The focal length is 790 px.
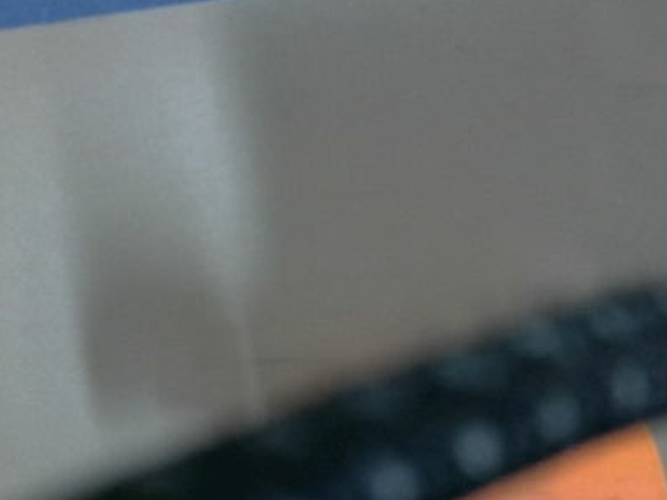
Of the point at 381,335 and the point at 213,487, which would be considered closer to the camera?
the point at 213,487

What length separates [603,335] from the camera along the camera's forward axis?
0.183 m

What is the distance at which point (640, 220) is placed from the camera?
0.180 metres

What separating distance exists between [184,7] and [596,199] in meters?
0.100

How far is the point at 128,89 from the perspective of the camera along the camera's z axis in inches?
6.87

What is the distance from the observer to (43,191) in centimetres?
17.8

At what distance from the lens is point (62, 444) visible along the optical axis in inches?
7.39

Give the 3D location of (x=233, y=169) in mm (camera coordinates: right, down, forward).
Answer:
(-22, -18, 178)

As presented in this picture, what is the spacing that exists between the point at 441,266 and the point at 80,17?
3.73 inches

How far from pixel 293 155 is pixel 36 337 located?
72 mm

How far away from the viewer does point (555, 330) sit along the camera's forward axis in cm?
18.4

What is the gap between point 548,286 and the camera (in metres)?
0.182

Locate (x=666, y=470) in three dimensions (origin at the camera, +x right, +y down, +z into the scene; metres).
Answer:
(0.083, 0.055, 0.191)

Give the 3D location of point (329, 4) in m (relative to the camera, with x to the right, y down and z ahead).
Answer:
(-0.001, -0.053, 0.172)

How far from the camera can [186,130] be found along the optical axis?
176 mm

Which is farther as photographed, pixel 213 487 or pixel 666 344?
pixel 666 344

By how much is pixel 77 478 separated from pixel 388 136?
4.28 inches

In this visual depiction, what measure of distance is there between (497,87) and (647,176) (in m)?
0.040

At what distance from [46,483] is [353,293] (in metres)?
0.086

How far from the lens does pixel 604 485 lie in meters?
0.150

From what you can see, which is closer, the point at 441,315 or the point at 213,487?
the point at 213,487
